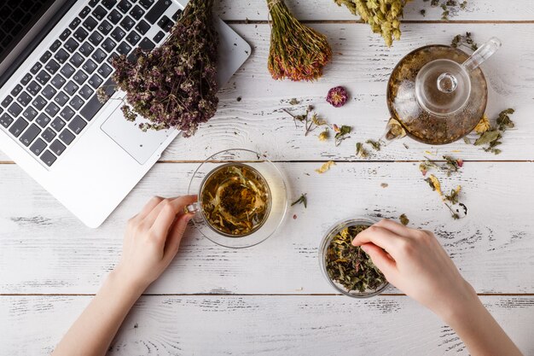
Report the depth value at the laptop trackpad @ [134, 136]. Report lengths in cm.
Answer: 107.7 cm
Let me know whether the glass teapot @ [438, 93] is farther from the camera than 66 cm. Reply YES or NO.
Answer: YES
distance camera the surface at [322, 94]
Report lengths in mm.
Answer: 1095 mm
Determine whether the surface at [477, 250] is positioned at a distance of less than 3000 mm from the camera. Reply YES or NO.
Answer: YES
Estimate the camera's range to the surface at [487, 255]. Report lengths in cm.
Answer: 110.5 cm
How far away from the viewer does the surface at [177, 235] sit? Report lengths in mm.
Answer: 1078 mm
